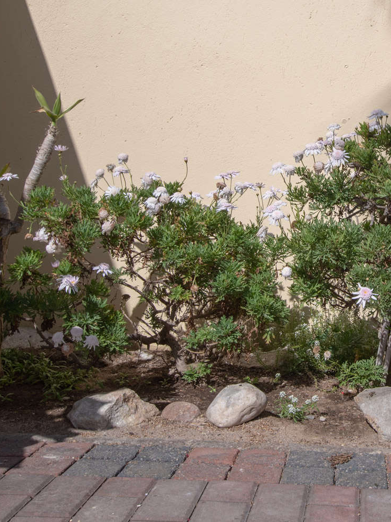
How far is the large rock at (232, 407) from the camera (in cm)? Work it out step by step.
Opposite edges: (206, 416), (264, 393)
True size ≈ 34.6 cm
Size in pixels = √((264 − 206)² + (416 − 393)²) = 62 px
Focal length ≈ 580 px
Distance from the camera = focal length × true size / size in pixels = 580 × 34.6 / 62 = 323.7 cm
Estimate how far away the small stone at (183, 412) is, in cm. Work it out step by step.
Opposite edges: (163, 409), (200, 413)
True size ≈ 21.0 cm
Size in pixels = √((200 − 163)² + (413 − 409)²) = 37 px
Distance from the camera = focal length × true size / size in pixels = 580 × 21.0 / 37 = 329.2 cm
